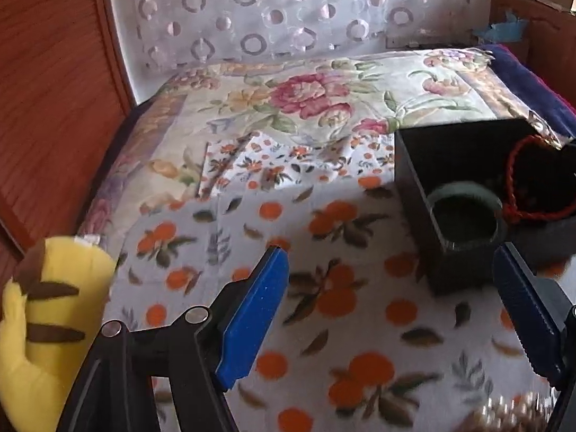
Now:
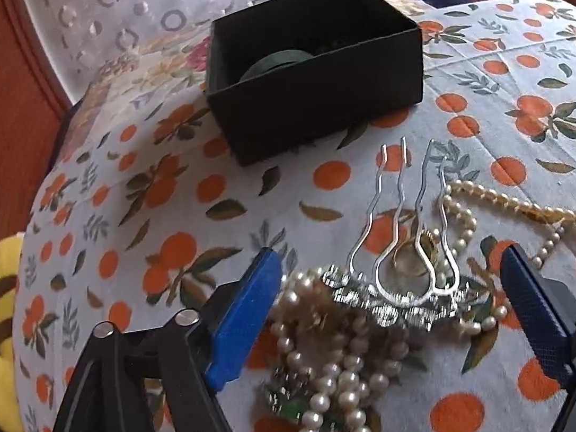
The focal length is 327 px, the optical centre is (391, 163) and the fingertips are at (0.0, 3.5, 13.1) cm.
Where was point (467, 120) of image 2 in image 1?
out of view
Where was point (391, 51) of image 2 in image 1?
out of view
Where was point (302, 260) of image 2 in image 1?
[497, 387]
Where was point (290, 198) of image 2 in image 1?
[482, 334]
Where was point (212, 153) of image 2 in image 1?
[396, 273]
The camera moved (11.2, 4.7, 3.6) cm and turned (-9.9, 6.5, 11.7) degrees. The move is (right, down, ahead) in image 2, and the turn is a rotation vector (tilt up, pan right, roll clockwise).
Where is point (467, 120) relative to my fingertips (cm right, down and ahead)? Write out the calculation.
Same point in image 1: out of view, so can't triangulate
Estimated depth ≈ 20.7 cm
Right of the camera ≈ 5.0 cm
Down from the camera ≈ -2.8 cm
Offset = (right, down, depth) − fingertips = (5.0, -2.8, 20.7) − (0.0, 3.5, 13.1) = (5.0, -6.3, 7.6) cm
Between the fingers? no
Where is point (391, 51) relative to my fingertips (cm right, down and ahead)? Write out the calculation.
Same point in image 1: out of view, so can't triangulate
Estimated depth ≈ 17.8 cm
Right of the camera ≈ 0.0 cm
Down from the camera ≈ -6.4 cm
Offset = (right, down, depth) − fingertips = (0.0, -6.4, 17.8) − (0.0, 3.5, 13.1) = (0.0, -9.9, 4.7) cm
Between the fingers? no
